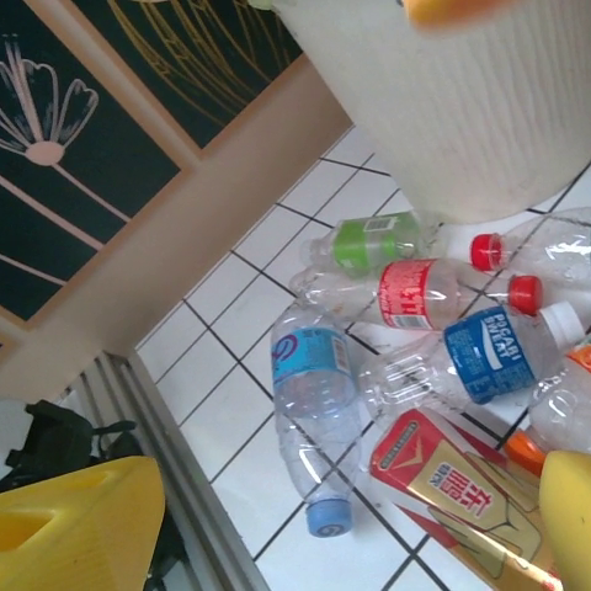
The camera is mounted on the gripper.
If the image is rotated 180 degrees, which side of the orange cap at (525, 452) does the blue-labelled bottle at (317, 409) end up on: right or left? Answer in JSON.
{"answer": "right"}
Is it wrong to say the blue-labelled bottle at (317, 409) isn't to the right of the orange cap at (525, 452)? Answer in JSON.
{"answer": "no"}
